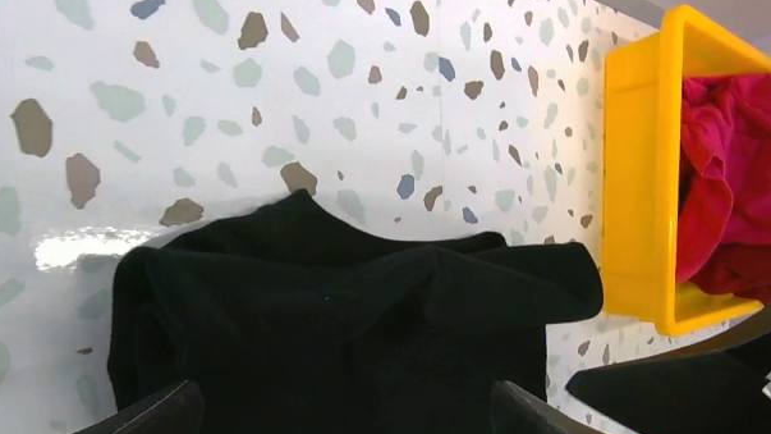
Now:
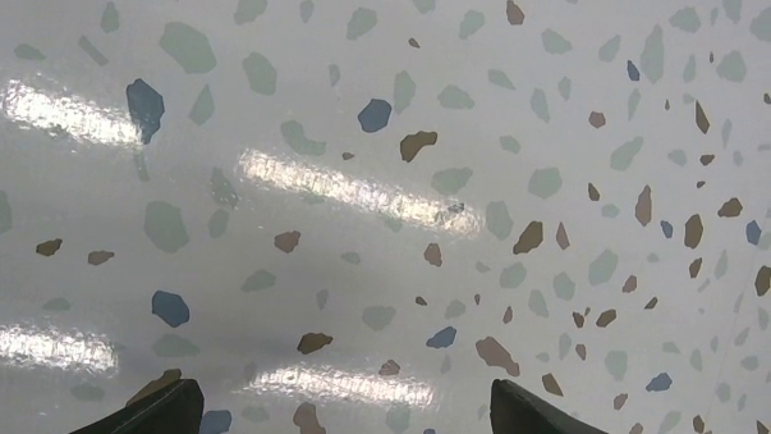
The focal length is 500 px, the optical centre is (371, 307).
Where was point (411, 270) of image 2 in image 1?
out of view
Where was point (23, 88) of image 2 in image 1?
out of view
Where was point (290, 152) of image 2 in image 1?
out of view
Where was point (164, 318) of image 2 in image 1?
out of view
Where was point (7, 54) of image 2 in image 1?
out of view
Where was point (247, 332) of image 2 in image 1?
out of view
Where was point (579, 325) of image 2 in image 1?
out of view
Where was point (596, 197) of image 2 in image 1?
out of view
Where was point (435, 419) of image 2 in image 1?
out of view
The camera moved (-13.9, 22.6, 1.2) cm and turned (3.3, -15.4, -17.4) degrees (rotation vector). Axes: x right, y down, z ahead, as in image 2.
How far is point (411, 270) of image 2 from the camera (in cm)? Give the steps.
In image 1: out of view, so can't triangulate
Depth by eye ≈ 22.5 cm
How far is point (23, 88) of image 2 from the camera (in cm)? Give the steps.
In image 1: out of view, so can't triangulate
Depth by eye ≈ 16.7 cm
